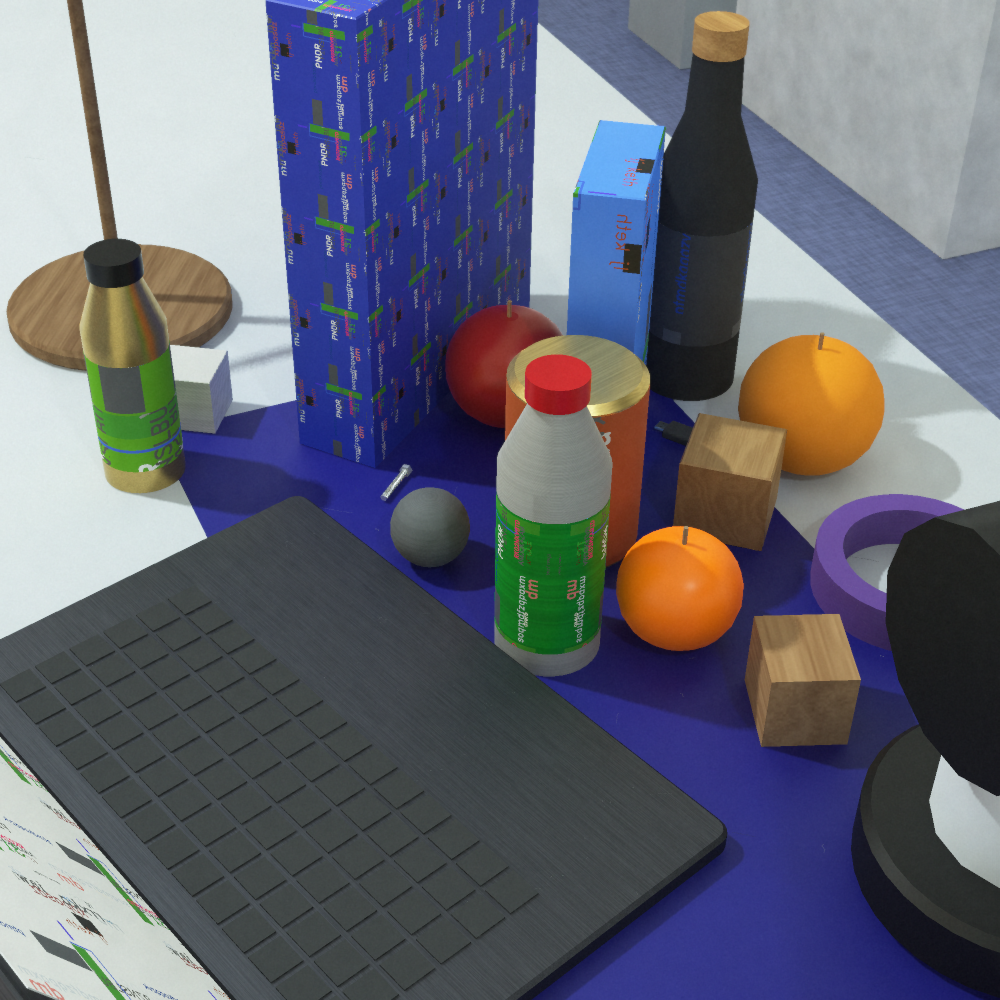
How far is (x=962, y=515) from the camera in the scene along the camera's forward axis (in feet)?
1.94

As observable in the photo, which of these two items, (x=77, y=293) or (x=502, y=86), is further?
(x=77, y=293)

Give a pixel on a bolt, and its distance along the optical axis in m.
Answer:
[396, 481], 0.918 m

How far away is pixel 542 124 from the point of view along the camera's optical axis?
131.2 centimetres

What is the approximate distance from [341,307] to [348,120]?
0.11m

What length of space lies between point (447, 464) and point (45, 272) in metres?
0.34

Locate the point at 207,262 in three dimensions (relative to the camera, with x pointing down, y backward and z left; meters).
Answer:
(-0.163, -1.097, 0.200)

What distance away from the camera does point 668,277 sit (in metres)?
0.95

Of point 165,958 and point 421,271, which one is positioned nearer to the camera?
point 165,958

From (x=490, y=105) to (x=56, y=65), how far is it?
0.62 meters

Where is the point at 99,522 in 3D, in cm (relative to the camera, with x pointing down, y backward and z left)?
(1.3, -89.4, 22.4)

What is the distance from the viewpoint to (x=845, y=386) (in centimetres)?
88.9

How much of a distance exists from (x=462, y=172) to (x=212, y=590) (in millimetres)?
284

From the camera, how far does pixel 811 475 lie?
0.93 meters

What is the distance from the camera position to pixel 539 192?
1.22 meters

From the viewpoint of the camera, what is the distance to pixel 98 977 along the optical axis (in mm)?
510

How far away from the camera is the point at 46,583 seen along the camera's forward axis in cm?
85.2

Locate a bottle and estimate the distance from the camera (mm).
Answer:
(130, 371), 864 mm

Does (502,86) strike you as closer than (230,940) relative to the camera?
No
